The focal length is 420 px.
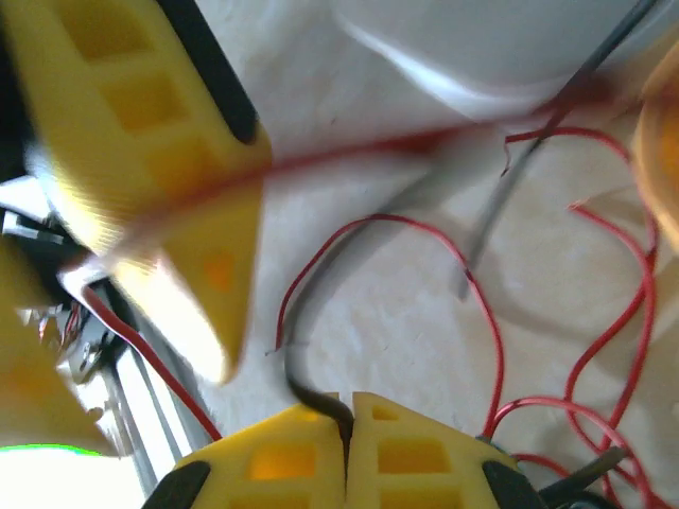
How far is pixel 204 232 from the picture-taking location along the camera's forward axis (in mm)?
61

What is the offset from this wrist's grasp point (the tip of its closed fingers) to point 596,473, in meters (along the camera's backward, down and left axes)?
(-0.060, 0.044, -0.095)

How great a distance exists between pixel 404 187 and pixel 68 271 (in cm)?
30.8

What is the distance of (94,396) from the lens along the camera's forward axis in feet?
1.137

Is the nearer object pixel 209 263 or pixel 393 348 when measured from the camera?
pixel 209 263

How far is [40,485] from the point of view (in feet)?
1.197

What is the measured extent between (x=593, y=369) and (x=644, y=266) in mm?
47

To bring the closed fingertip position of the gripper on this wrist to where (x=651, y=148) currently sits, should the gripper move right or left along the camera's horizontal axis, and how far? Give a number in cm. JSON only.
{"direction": "right", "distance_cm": 9.1}

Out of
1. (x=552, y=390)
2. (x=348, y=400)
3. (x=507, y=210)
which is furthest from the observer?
(x=348, y=400)

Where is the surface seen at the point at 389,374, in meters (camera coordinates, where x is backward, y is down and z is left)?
(-0.217, 0.060, -0.026)

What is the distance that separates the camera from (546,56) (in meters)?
0.207

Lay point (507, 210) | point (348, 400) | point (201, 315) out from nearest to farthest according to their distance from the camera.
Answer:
1. point (201, 315)
2. point (507, 210)
3. point (348, 400)

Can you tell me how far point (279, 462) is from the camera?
0.072 meters

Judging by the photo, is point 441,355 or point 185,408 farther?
point 185,408

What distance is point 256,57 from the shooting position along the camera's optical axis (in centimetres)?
33.2

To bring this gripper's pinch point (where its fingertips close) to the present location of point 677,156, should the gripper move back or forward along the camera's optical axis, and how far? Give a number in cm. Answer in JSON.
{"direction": "forward", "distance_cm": 2.5}

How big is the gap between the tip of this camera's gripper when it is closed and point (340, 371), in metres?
0.141

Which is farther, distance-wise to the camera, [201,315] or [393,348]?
[393,348]

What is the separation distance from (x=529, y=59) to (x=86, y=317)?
39.1 cm

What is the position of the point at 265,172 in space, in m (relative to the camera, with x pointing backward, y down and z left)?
(-0.068, -0.014, 0.012)

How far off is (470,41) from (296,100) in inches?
4.86

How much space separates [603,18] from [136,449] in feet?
1.286

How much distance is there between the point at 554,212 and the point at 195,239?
0.179 meters

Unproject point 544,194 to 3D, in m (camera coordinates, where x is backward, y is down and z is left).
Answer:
(-0.196, -0.030, -0.097)

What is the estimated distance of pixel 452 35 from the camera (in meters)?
0.238

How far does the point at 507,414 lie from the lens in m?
0.184

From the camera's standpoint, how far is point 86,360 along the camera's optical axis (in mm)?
355
